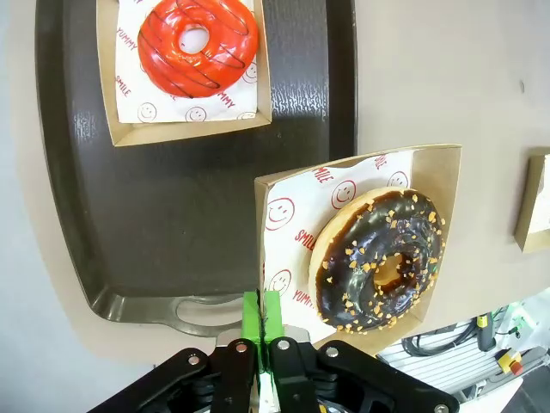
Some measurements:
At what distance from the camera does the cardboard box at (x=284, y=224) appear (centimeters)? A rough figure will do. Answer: 15 centimeters or so.
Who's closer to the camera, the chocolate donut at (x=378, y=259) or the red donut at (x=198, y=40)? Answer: Looks like the chocolate donut.
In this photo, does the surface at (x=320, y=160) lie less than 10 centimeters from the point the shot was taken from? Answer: no
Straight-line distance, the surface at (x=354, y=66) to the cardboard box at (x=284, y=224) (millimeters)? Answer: That's roughly 167 millimeters.
